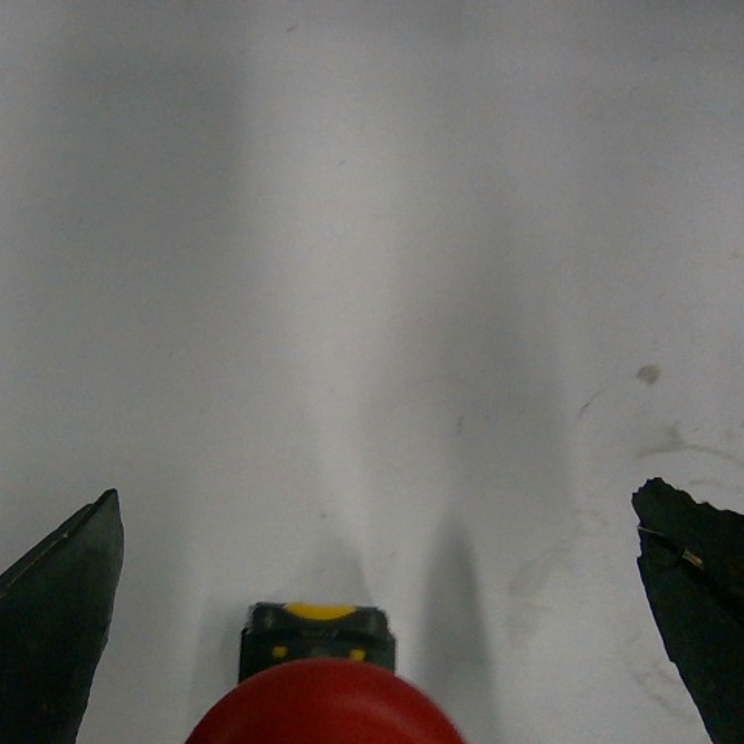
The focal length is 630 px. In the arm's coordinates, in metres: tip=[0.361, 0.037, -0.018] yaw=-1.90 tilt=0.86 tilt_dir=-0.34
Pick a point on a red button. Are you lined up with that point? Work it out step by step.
Red button: at (321, 704)
Spot straight below the gripper: (358, 547)
Gap right in the picture ≈ -0.009 m
Gap up in the picture ≈ -0.023 m
Picture right, in the arm's axes = (cos(yaw), sin(yaw)) = (cos(-1.90), sin(-1.90)) = (-0.323, -0.946)
Picture up, in the arm's axes = (-sin(yaw), cos(yaw)) = (0.946, -0.323)
Move = gap right × picture right + gap up × picture up = -0.009 × (-0.323, -0.946) + (-0.023) × (0.946, -0.323) = (-0.019, 0.016) m
Target = tip + move = (0.361, 0.037) + (-0.019, 0.016) = (0.342, 0.053) m
Length of the move = √((-0.019)² + 0.016²) = 0.025 m
Lined up (within 0.02 m)? 0.025 ≥ 0.02, so no
